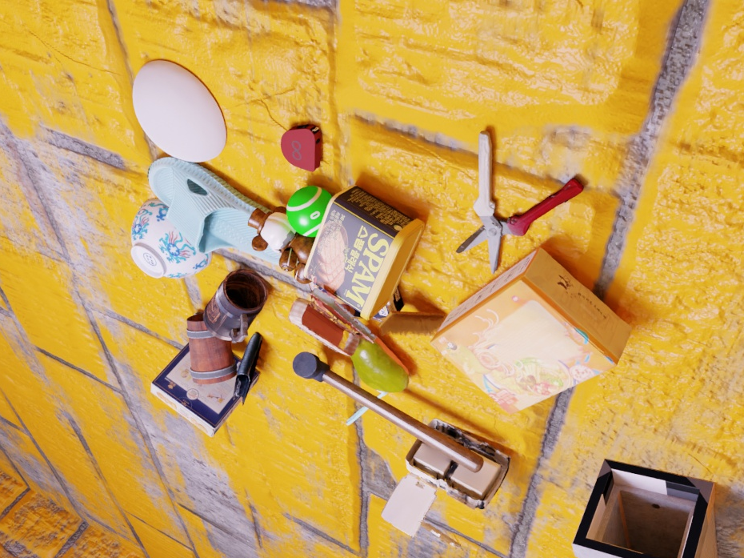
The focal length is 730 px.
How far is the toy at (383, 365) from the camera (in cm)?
111.2
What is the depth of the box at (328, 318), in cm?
99.7
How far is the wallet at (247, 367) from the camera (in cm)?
130.3
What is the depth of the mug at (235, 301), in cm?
117.7
